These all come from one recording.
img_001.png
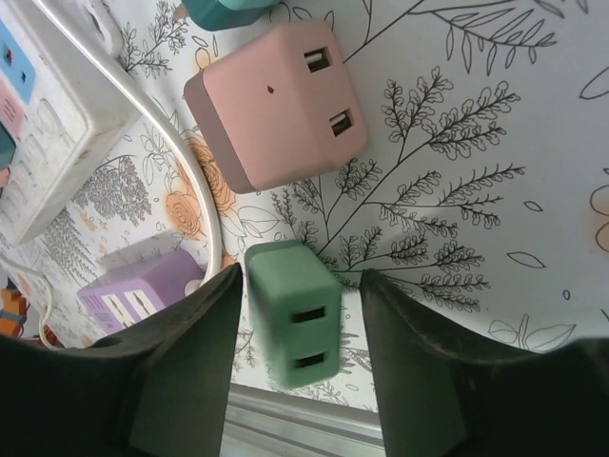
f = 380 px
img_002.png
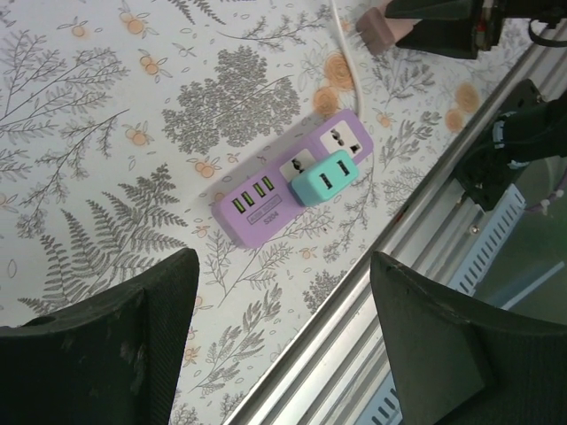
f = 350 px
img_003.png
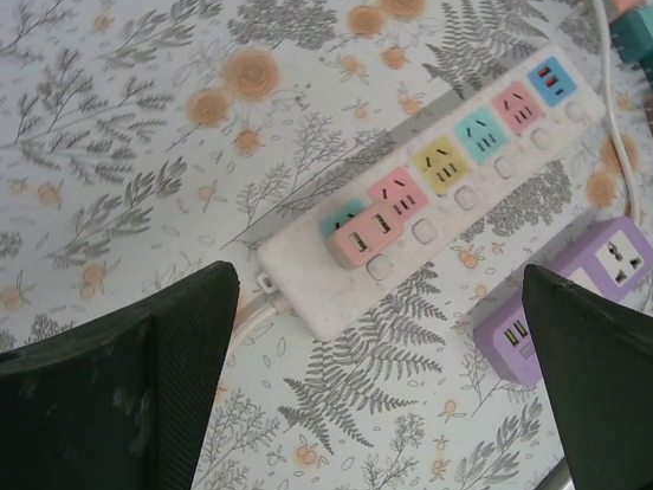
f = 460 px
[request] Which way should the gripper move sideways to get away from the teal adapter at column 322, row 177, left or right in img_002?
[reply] left
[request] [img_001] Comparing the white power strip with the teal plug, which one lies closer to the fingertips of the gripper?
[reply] teal plug
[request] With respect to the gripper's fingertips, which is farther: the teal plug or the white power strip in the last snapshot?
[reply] teal plug
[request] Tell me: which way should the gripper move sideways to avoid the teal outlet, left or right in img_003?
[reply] left
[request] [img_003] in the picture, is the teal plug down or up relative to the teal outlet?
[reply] up
